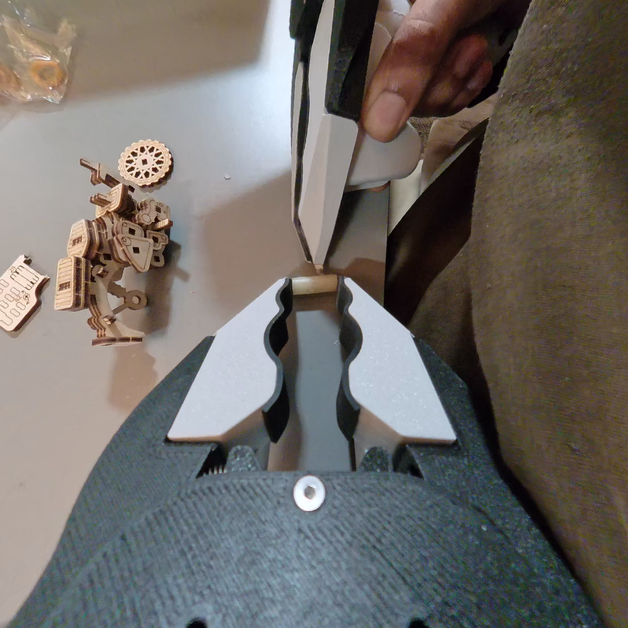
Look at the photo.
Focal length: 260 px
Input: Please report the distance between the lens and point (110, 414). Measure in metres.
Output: Maybe 0.140m.
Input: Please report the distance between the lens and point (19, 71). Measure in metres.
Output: Maybe 0.180m.
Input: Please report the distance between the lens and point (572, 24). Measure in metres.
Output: Maybe 0.066m.
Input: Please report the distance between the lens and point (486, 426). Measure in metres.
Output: Maybe 0.067m.
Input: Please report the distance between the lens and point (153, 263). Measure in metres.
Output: Maybe 0.146m.
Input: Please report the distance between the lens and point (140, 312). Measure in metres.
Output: Maybe 0.151m.
